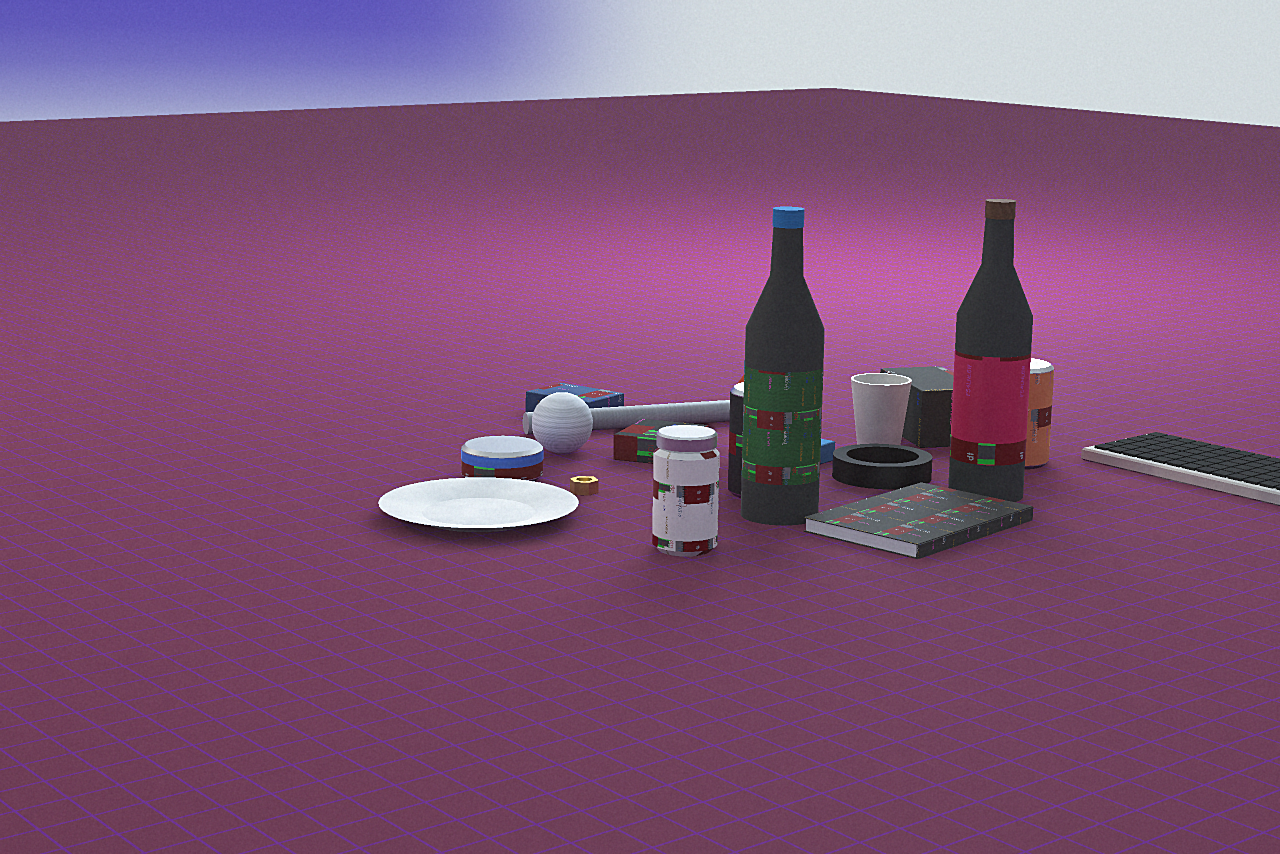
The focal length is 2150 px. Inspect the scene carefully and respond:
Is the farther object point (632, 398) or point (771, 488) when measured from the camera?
point (632, 398)

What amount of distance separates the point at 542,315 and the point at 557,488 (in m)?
1.098

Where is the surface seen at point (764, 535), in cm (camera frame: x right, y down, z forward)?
(11.8, 10.3, 203.3)

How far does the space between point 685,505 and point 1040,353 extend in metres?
1.161

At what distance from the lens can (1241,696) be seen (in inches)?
63.54

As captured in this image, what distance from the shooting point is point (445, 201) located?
4.589 metres

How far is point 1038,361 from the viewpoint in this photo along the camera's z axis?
7.625 feet

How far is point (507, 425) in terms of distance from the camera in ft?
8.129

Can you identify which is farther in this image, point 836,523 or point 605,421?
point 605,421

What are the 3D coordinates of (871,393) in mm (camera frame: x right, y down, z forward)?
(253, -37, 2351)

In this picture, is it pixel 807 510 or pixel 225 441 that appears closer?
pixel 807 510

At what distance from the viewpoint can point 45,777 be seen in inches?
56.02

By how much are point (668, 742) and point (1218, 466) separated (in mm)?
976

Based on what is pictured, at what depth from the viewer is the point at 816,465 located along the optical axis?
2076 millimetres

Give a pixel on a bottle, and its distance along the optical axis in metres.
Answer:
(783, 388), 2.040 metres

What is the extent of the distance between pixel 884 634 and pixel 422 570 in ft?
1.389

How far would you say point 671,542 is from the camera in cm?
195.3

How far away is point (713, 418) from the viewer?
2.495 metres
